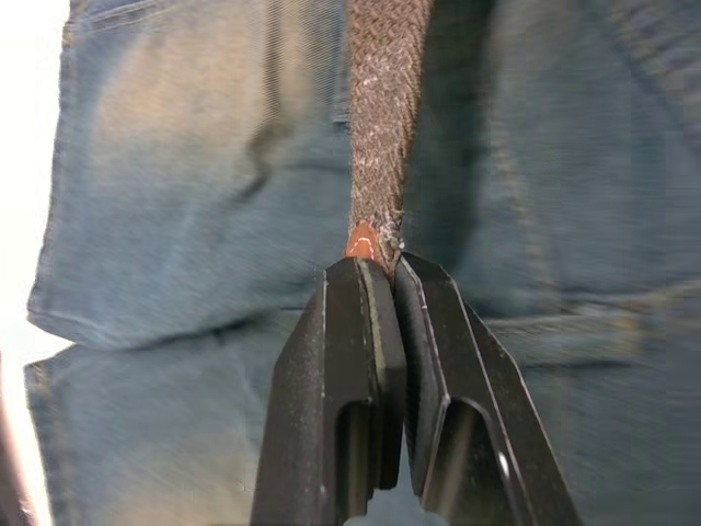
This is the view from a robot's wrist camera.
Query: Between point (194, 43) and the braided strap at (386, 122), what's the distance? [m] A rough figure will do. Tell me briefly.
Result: Straight line: 0.15 metres.
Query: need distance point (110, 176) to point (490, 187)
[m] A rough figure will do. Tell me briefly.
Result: approx 0.19 metres
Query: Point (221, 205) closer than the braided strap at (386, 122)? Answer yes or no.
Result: no
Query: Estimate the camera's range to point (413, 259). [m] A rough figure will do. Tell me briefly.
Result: Depth: 0.09 metres.
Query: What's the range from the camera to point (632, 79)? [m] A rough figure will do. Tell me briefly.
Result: It's 0.15 metres away.
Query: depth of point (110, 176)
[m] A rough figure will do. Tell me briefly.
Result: About 0.22 metres from the camera.
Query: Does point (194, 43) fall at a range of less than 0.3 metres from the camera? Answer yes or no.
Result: yes
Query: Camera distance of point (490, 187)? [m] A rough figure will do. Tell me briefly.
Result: 0.16 metres or so.
